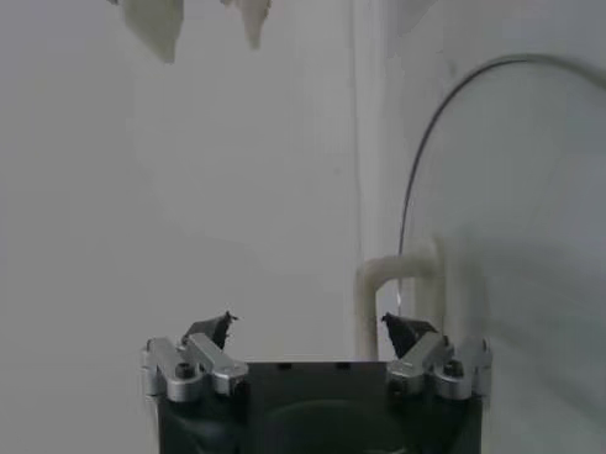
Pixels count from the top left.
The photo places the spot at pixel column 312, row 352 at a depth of 0.578 metres.
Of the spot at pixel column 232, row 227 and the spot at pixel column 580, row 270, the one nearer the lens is the spot at pixel column 580, row 270.
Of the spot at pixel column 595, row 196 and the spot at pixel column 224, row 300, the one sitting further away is the spot at pixel column 224, row 300.
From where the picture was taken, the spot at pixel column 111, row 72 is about 0.537 metres away.
